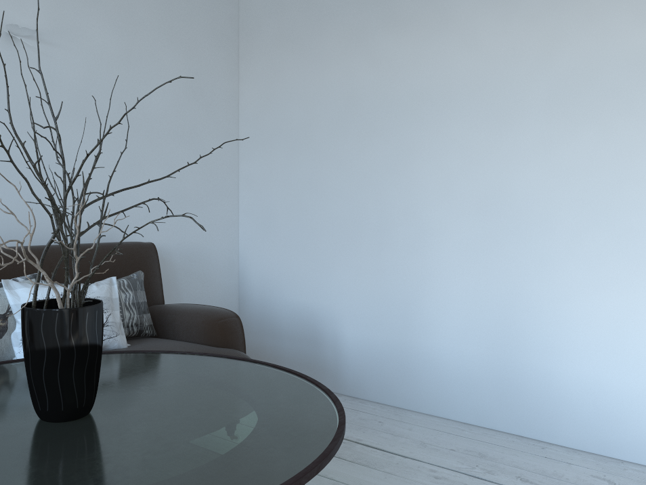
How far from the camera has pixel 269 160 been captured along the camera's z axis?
138 inches

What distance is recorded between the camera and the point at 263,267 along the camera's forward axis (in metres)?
3.56

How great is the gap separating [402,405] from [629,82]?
1780 mm

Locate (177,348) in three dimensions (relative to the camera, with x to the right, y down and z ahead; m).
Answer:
(-0.57, 0.41, 2.33)

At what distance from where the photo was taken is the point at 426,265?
9.55 feet

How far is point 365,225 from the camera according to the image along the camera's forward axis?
311 centimetres

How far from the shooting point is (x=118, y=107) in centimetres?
297

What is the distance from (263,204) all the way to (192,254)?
1.66ft

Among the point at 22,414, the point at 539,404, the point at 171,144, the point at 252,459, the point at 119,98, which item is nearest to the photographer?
the point at 252,459

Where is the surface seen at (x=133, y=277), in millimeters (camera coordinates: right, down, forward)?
(-825, 152, 2619)

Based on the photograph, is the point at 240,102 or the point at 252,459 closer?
the point at 252,459

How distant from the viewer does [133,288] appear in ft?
8.43

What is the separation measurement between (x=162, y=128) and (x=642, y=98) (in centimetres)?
226

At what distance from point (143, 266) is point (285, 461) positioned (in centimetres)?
183

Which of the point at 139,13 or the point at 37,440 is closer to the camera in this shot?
the point at 37,440

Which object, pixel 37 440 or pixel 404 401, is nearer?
pixel 37 440

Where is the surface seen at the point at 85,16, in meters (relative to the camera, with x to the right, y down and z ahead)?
(-1.11, -1.05, 2.81)

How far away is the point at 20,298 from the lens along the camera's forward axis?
211 centimetres

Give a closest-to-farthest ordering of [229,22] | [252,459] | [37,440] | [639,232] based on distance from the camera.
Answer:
[252,459] < [37,440] < [639,232] < [229,22]

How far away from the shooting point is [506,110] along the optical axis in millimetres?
2645

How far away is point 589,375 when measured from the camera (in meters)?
2.48

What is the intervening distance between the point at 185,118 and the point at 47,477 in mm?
2484

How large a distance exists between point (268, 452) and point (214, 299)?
7.77ft
